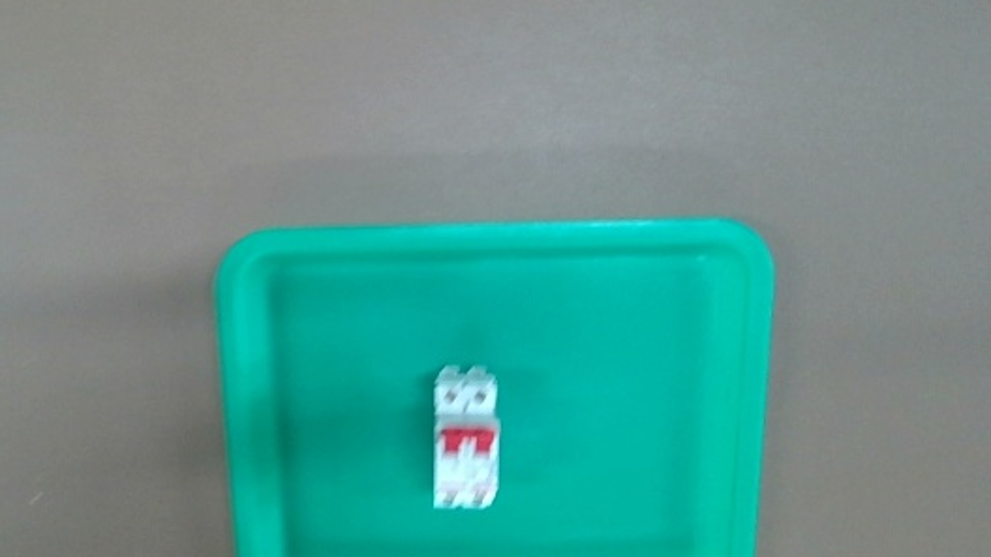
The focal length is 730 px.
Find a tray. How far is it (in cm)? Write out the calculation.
Position in the image: (620, 331)
Edge pixels: (226, 429), (762, 421)
Apparent span = √((762 − 226)² + (429 − 421)²) = 536 px
Real span ≈ 33.6 cm
Distance = focal length × real span ÷ apparent span = 730 × 33.6 ÷ 536 = 45.8 cm
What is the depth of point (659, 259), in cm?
45.1
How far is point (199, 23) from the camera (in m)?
0.434
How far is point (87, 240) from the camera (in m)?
0.463
